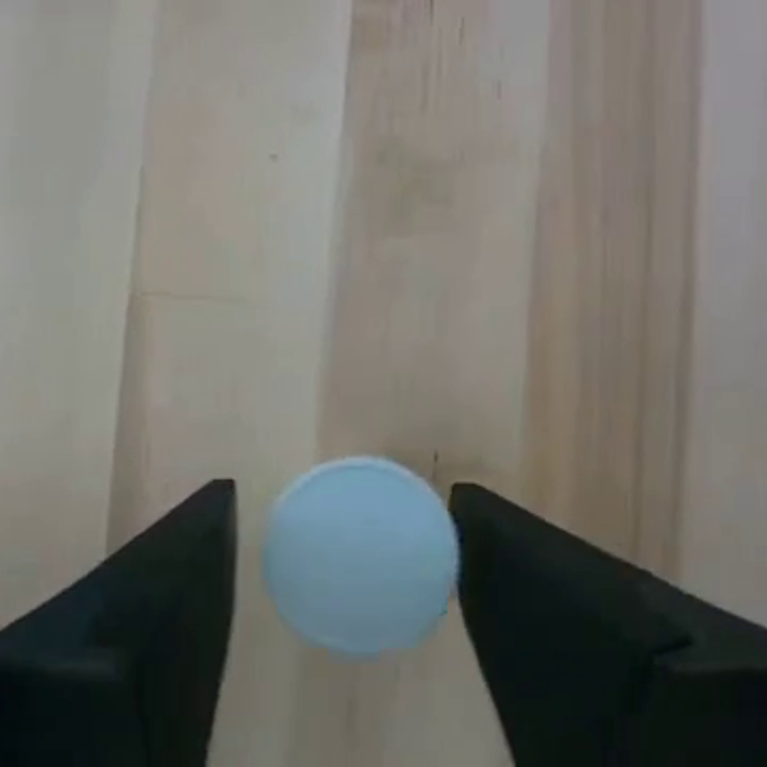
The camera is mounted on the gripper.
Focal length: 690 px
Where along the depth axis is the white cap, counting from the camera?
9.4 centimeters.
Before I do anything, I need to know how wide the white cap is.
2.7 centimeters.
